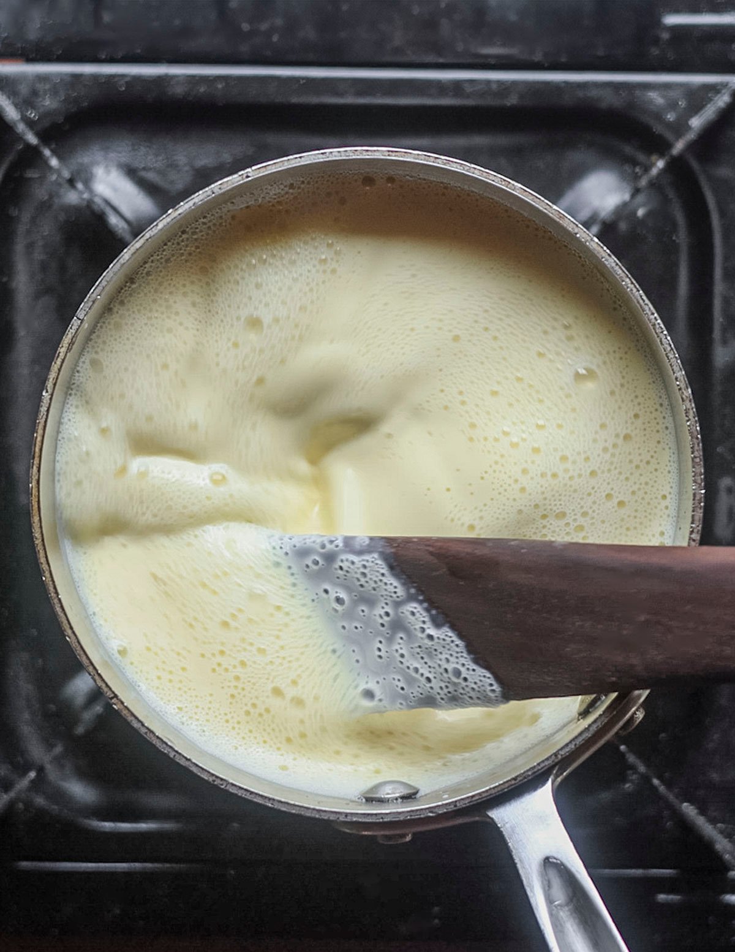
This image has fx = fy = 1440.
(1) How much length does the rivet on pan located at (x=390, y=791) have?
Solution: 0.016 m
(2) Set the gripper width for the wooden spatula: how wide is it?
Solution: 0.042 m
(3) If I'm looking through this camera, how far away is the wooden spatula?
Solution: 0.395 m
(4) Estimate depth: the rivet on pan located at (x=390, y=791).
Solution: 0.410 m
(5) Could a parallel gripper set to 0.1 m close around the saucepan rim? Reply YES or NO.
Solution: NO
